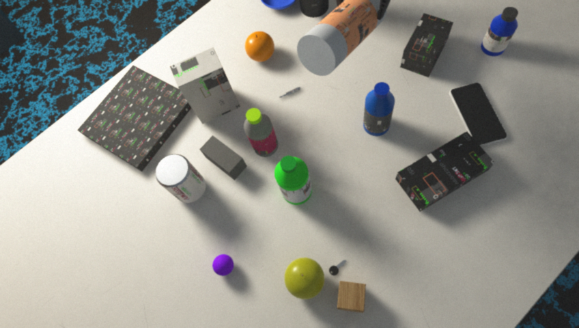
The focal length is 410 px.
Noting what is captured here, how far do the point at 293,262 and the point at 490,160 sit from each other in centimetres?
44.3

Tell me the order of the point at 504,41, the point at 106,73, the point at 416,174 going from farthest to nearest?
the point at 106,73 > the point at 504,41 > the point at 416,174

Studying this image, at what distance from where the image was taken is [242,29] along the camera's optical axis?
1088 millimetres

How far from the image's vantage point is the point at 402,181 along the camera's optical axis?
839mm

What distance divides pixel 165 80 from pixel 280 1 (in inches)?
14.83

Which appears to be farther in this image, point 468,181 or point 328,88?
point 328,88

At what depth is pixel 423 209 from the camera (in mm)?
838

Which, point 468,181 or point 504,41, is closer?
point 468,181

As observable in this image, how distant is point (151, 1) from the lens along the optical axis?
2.053 metres

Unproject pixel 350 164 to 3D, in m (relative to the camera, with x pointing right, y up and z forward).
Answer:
(0.135, -0.001, 0.900)

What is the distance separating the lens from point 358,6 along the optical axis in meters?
0.713

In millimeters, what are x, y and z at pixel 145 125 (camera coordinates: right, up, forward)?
(-345, 92, 975)

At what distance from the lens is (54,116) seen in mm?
1848

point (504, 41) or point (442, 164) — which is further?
point (504, 41)

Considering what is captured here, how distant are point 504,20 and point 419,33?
0.173m

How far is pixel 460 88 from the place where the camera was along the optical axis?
930mm

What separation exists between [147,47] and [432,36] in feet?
4.755

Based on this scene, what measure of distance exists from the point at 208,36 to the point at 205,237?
1.785 ft

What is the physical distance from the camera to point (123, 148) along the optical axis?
0.957m

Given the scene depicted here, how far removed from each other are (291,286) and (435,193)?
0.336 metres

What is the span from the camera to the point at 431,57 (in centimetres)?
90.4

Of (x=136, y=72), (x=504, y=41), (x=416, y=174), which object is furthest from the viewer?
(x=136, y=72)

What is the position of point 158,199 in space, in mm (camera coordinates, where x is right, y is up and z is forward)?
(-296, -80, 924)
